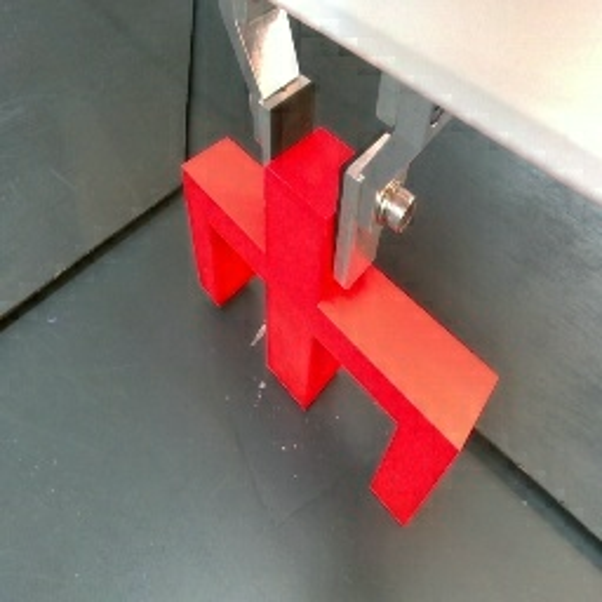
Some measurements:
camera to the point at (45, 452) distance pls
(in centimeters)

~19.0 cm.

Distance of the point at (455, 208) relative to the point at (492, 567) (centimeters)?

~13.2 cm.

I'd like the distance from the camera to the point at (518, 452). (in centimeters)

~17.8 cm.

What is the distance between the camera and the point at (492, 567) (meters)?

~0.165 m.

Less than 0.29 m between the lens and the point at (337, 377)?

Yes.

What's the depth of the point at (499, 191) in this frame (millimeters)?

~187 mm.

